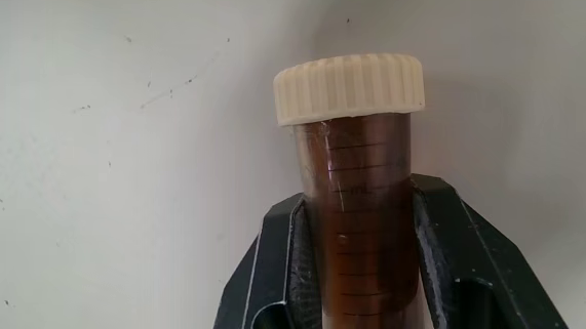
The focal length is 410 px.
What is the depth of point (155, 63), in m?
0.11
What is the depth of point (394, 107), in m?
0.08
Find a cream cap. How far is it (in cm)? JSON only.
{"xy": [373, 83], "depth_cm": 8.0}
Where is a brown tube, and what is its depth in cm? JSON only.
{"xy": [354, 160], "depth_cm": 8.4}
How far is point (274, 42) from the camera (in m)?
0.10
